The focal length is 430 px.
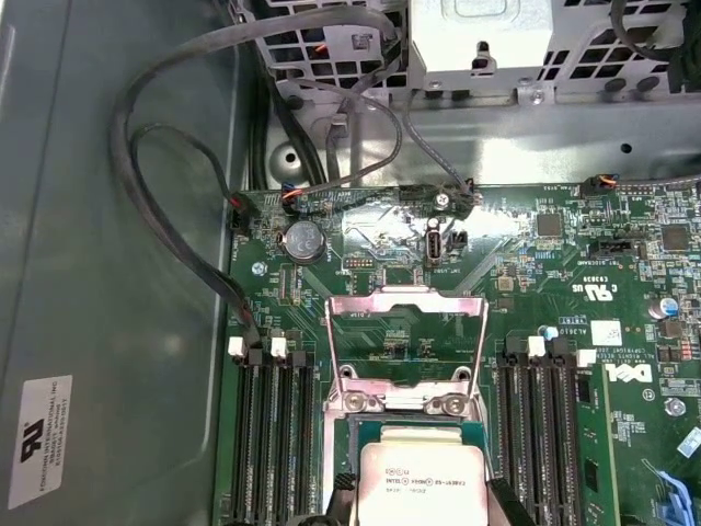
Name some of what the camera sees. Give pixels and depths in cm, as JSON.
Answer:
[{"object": "silvery cpu cover", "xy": [405, 322], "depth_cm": 21.2}, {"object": "green motherboard", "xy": [570, 252], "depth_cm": 21.1}]

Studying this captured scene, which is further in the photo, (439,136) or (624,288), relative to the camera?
(439,136)

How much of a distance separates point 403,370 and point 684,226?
0.152 metres

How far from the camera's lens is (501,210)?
0.717 feet

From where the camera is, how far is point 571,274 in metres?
0.208

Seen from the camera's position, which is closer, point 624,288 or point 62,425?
point 62,425

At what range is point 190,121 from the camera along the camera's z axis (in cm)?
19.0

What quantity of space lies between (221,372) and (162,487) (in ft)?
0.201

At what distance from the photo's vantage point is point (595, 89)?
240 mm

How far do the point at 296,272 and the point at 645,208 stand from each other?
0.578 ft

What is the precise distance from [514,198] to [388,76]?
0.294 ft

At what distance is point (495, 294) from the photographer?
0.210m

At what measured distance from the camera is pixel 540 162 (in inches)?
9.27

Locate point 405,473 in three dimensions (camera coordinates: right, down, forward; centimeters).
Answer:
(1.8, 6.9, 14.5)

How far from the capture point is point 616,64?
22.1cm

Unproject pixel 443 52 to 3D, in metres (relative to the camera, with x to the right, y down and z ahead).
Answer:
(0.031, -0.074, 0.147)

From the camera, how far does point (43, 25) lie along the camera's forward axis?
0.111 metres

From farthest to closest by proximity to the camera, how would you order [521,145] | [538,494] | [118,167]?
[521,145] → [538,494] → [118,167]
